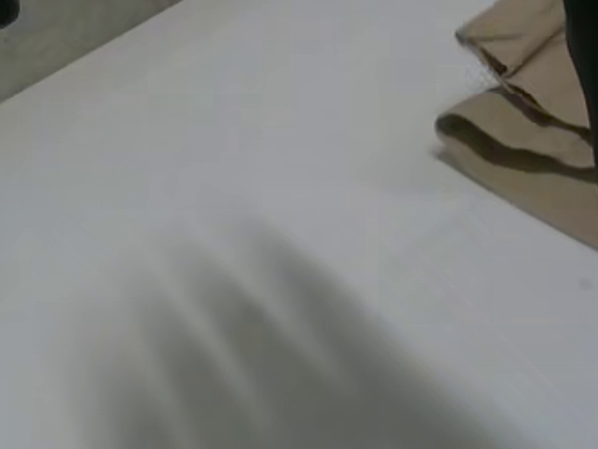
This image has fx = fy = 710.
So how far away from us is the spot at pixel (564, 415) in this picture?
That's 29.5 cm.
Give an estimate of the distance between the spot at pixel (512, 408) and the spot at pixel (132, 284).
Roughly 22.5 cm.
The spot at pixel (220, 260) or the spot at pixel (512, 408): which one is nearer the camera?
Should be the spot at pixel (512, 408).
Camera distance of the spot at pixel (155, 379)?
Roughly 36.3 cm from the viewpoint.
What distance is the spot at pixel (132, 284) from the camera at?
About 42.0 cm.
So how far away from us is the spot at pixel (152, 82) in this picture?
Estimated at 60.5 cm.
Give me the direct distance from the spot at pixel (152, 82) to the spot at pixel (532, 406).
About 42.7 cm apart.
Where along the depth axis is the spot at pixel (532, 406), counting from the camera?
I'd estimate 30.1 cm.
